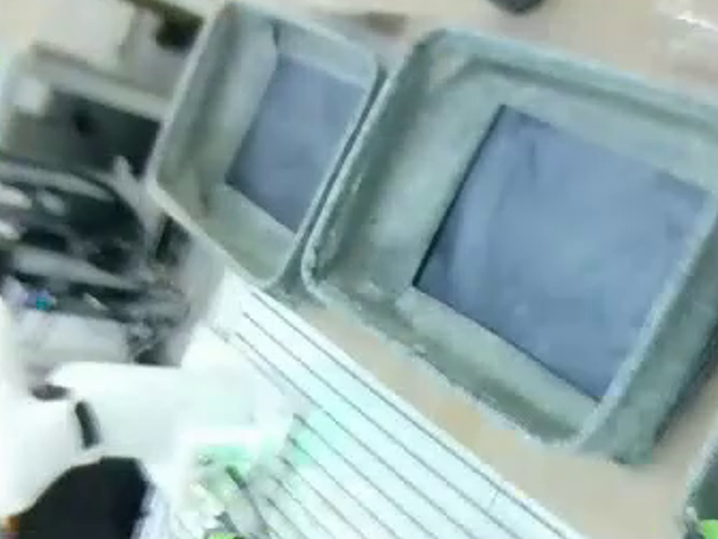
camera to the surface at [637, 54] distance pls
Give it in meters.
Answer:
0.535 m
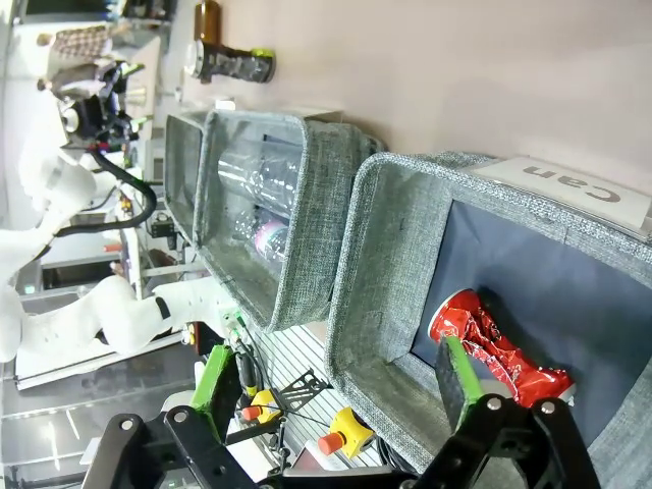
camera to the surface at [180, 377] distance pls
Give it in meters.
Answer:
3.483 m
